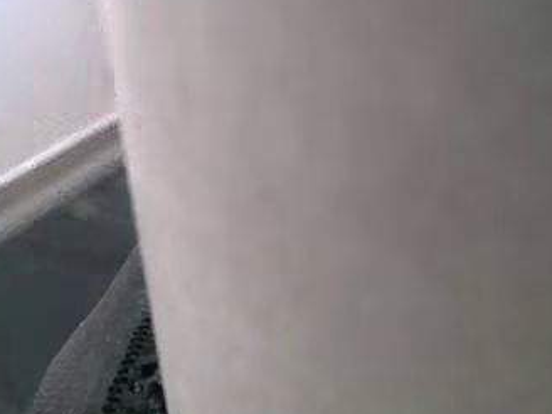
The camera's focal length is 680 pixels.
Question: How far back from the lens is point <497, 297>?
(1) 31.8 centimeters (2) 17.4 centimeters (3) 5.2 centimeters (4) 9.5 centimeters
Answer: 3

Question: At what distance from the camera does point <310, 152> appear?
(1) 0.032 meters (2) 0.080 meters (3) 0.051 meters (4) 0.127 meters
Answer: 3

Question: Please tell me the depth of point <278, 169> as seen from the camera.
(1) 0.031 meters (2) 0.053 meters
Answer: 2

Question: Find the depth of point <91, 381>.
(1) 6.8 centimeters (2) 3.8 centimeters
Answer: 1

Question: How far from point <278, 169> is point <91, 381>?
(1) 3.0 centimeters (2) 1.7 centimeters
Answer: 1

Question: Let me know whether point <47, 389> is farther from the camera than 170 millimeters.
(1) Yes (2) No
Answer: 2

